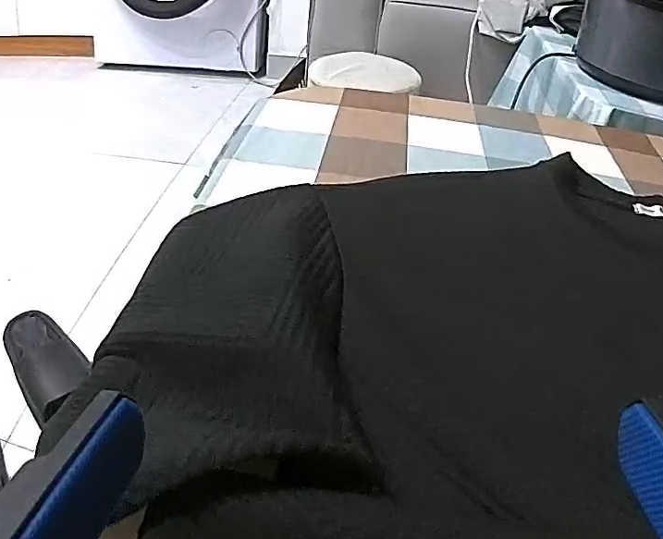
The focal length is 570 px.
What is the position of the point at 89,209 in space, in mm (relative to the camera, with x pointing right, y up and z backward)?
(-704, 165, -1550)

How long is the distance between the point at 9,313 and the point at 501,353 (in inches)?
47.47

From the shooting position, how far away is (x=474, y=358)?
0.34 metres

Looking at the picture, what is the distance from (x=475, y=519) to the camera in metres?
0.23

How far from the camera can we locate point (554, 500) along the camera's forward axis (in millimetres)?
254

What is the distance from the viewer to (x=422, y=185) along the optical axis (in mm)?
501

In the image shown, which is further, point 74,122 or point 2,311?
point 74,122

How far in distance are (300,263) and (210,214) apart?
11.4cm

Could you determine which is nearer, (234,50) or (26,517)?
(26,517)

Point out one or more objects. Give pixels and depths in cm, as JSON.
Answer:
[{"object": "worktop", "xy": [397, 125], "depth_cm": 62.9}]

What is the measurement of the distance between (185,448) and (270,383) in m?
0.06

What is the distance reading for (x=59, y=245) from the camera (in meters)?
1.41

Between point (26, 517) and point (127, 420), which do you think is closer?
point (26, 517)

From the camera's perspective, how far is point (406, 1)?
1738mm

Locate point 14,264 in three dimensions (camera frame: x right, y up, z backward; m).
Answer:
(-0.827, 0.001, -1.329)

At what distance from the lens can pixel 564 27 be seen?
153.3 centimetres

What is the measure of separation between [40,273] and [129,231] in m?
0.28

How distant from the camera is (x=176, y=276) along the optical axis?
0.39 m
